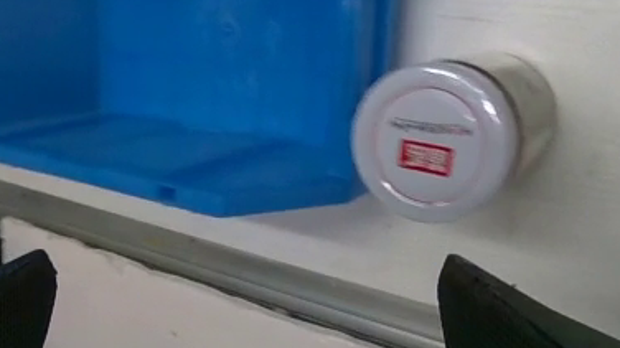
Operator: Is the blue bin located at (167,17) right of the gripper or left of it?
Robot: Left.
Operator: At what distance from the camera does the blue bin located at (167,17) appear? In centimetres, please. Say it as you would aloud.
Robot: Forty-two centimetres.
